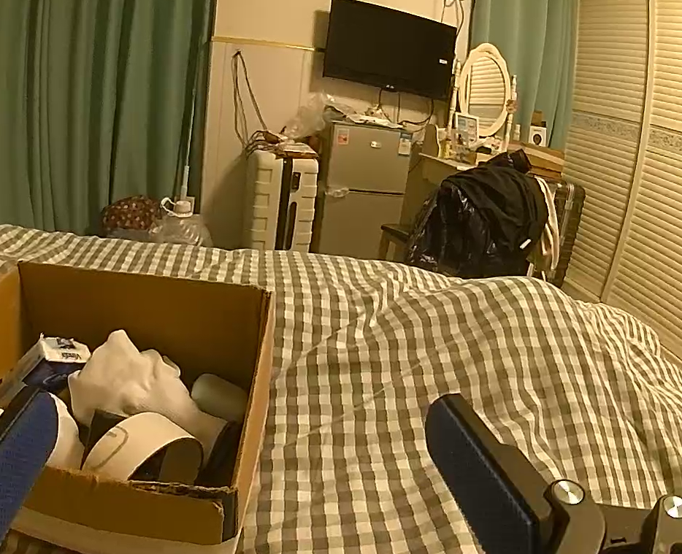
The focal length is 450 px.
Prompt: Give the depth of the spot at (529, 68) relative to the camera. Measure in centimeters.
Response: approx. 242.4 cm

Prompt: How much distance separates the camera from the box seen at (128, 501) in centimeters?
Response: approx. 17.1 cm

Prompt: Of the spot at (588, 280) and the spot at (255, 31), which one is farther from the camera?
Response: the spot at (588, 280)

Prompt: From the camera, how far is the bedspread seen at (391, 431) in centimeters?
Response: approx. 34.6 cm

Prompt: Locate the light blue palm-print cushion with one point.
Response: I can't see the light blue palm-print cushion here.

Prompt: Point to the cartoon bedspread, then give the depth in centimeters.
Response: I don't see a cartoon bedspread.

